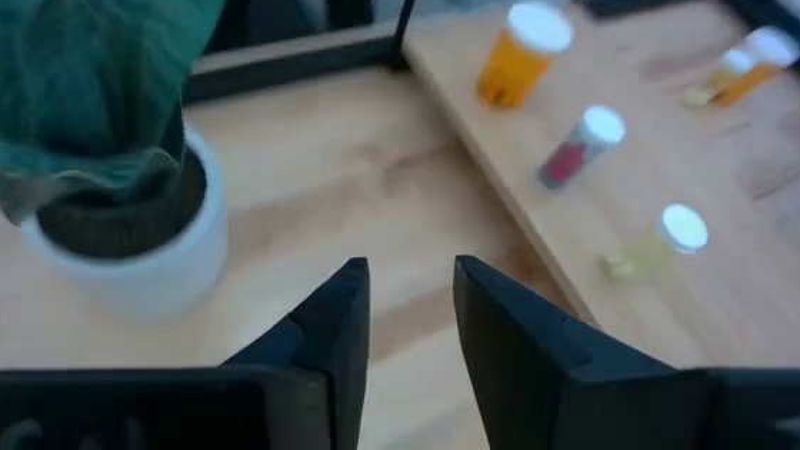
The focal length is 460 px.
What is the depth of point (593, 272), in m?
0.293
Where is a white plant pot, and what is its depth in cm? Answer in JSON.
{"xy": [146, 285], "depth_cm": 22.7}
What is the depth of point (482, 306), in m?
0.085
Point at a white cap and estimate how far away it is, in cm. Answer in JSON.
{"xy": [540, 29], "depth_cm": 29.9}
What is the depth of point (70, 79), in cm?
15.5
